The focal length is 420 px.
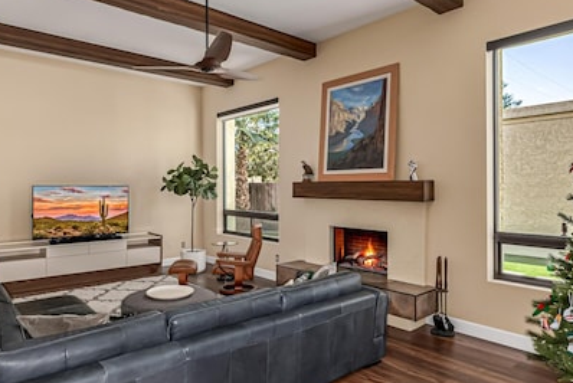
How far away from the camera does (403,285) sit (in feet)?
14.6

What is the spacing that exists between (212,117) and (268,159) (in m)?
1.57

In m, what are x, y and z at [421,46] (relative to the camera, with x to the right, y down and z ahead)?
(1.39, -1.51, 4.48)

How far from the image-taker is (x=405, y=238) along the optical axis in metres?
4.59

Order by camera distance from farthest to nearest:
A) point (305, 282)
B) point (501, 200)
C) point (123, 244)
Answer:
1. point (123, 244)
2. point (501, 200)
3. point (305, 282)

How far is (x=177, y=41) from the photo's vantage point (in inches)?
210

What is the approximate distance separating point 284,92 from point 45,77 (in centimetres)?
348

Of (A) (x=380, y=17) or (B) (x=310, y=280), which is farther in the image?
(A) (x=380, y=17)

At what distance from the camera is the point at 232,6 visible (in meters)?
4.37

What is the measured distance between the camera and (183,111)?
744 centimetres

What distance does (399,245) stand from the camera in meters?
4.64

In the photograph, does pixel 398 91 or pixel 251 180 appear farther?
pixel 251 180

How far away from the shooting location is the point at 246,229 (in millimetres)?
7018

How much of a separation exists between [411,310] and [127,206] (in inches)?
177

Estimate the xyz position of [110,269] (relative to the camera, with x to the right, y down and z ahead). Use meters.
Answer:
(-2.63, 1.17, 6.04)

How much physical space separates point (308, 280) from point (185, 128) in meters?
4.96

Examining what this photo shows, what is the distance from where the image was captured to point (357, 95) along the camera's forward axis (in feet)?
16.6

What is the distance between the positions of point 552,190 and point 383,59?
2.20m

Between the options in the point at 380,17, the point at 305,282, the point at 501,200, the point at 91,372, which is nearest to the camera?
the point at 91,372

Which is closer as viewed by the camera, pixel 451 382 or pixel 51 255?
pixel 451 382

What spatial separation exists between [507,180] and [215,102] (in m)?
4.97

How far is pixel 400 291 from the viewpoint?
13.9ft

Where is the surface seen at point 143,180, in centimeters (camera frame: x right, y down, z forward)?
(-245, -18, 695)
